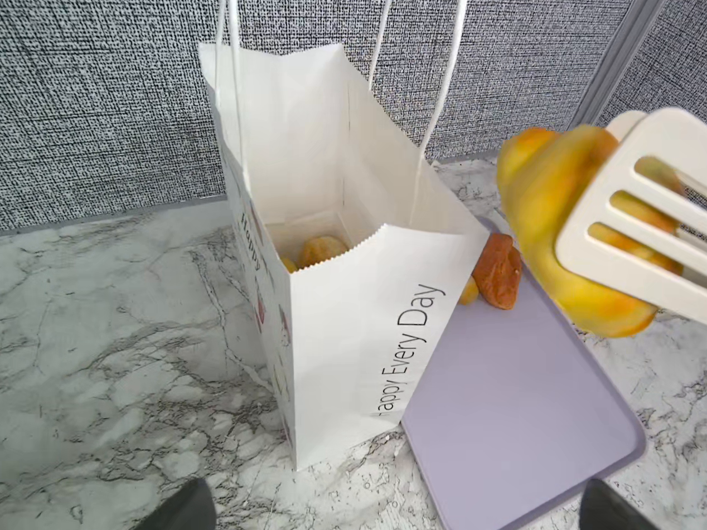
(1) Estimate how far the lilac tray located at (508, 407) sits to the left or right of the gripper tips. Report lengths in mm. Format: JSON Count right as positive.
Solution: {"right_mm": 136}
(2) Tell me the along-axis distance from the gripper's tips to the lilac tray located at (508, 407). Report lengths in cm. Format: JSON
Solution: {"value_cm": 26.3}
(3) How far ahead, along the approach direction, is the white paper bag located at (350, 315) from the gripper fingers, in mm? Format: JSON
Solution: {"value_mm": 118}
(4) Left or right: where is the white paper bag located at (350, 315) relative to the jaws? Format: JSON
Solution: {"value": "left"}
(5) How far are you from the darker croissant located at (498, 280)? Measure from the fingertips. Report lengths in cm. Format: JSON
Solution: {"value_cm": 43.4}
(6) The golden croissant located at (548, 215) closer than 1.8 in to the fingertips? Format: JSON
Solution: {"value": false}
